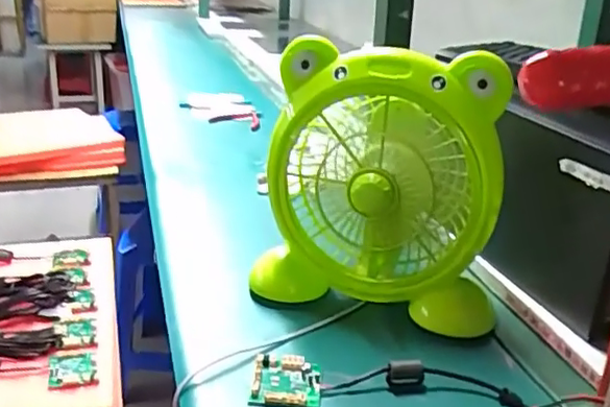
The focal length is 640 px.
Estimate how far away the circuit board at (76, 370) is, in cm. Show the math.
Endpoints: (48, 374), (97, 368)
Actual size ≈ 6.3 cm
Apparent size = √((97 − 48)² + (374 − 368)²) = 49 px
Distance from the camera = focal length × actual size / apparent size = 640 × 6.3 / 49 = 82.3 cm
